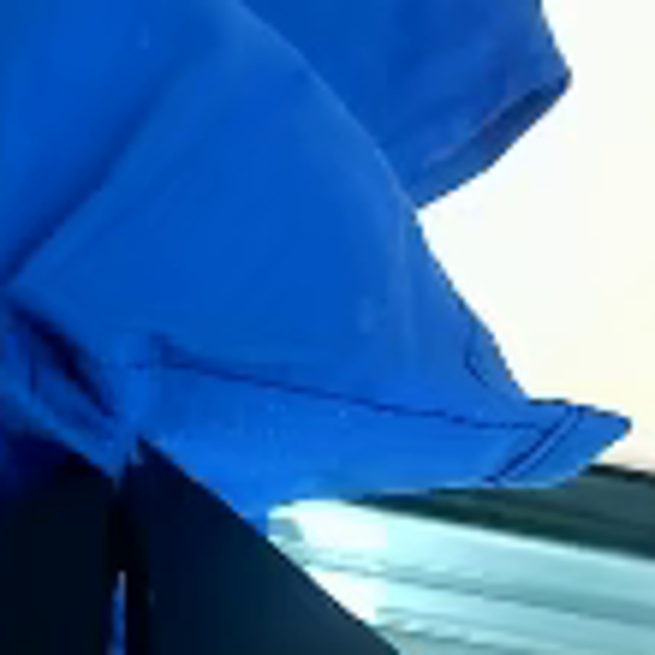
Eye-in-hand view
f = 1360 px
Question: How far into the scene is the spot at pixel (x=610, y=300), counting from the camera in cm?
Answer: 40.6 centimeters

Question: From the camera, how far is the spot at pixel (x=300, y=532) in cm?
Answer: 42.4 centimeters

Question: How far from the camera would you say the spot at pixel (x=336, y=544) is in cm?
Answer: 42.7 centimeters

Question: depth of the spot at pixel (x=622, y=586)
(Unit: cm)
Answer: 44.4 centimeters

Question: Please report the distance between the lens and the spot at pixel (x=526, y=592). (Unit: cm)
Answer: 44.1 centimeters

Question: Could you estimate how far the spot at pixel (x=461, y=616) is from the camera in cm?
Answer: 44.1 centimeters

